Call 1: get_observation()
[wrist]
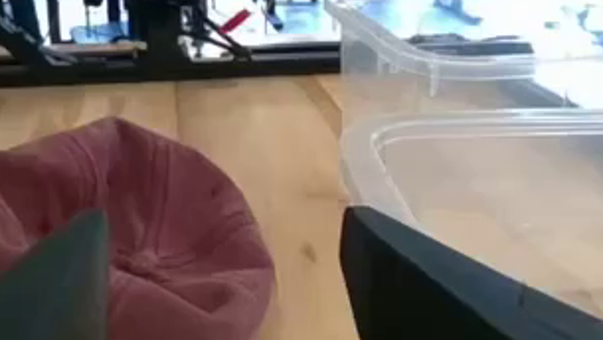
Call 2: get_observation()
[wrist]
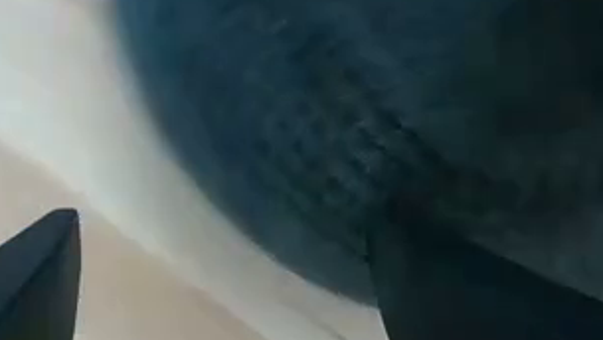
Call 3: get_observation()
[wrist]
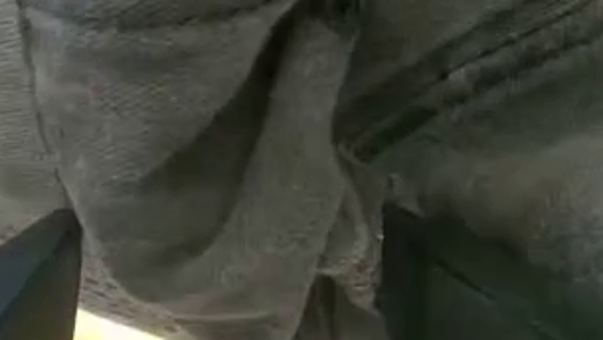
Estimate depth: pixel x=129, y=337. Roughly 18 centimetres.
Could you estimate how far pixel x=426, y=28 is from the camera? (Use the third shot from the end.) Roughly 49 centimetres.
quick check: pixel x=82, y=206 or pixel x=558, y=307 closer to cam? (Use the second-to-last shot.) Pixel x=558, y=307.
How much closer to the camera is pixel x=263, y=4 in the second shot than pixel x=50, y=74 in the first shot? 57 centimetres.
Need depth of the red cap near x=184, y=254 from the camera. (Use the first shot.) Roughly 35 centimetres.
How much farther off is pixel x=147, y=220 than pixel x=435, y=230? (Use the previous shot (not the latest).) Roughly 5 centimetres.
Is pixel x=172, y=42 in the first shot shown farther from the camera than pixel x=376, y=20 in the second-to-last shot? Yes.
